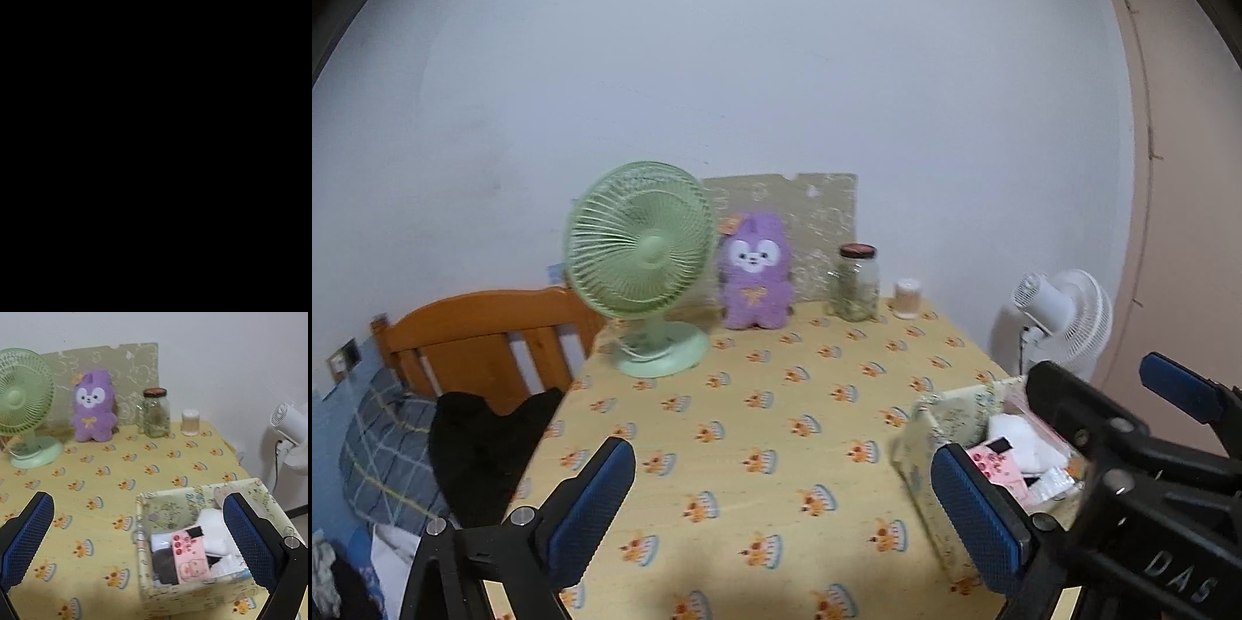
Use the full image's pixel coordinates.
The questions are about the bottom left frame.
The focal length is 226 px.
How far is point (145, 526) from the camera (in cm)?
27.8
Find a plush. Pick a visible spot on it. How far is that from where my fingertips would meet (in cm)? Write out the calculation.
Where the fingertips would meet: pixel (139, 495), depth ~ 12.9 cm
Plush: pixel (93, 407), depth ~ 65.8 cm
Ahead = object depth - fingertip depth = 65.8 - 12.9 = 52.9 cm
Right of the fingertips ~ -13.2 cm
Down from the fingertips ~ -11.1 cm
Total distance = sqrt(ahead**2 + right**2 + down**2) = sqrt(52.9**2 + (-13.2)**2 + (-11.1)**2) = 55.6 cm
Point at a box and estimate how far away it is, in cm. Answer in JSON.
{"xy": [176, 593], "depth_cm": 17.2}
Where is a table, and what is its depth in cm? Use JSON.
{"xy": [96, 489], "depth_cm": 47.8}
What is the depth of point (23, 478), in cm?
52.2
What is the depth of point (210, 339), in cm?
68.0
